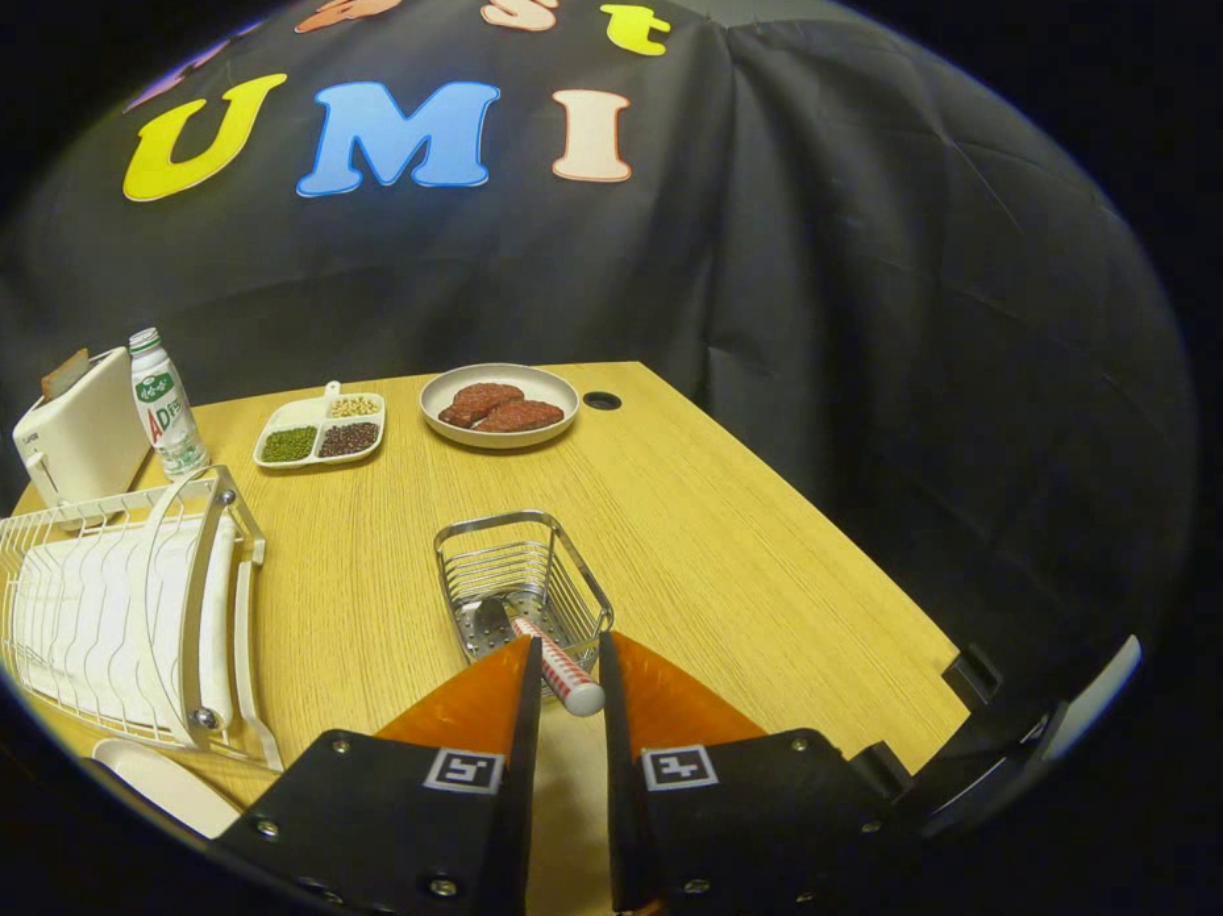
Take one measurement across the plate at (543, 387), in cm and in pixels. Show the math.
Actual span ≈ 20.3 cm
Opposite edges: (420, 406), (578, 406)
Apparent span = 578 - 420 = 158 px
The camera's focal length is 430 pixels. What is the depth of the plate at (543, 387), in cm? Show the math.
Distance = focal length × actual span / apparent span = 430 × 20.3 / 158 = 55.2 cm
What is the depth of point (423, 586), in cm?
30.6
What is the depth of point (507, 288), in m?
0.76
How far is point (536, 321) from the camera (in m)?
0.82
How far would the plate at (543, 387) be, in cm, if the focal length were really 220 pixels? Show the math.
Distance = focal length × actual span / apparent span = 220 × 20.3 / 158 = 28.3 cm
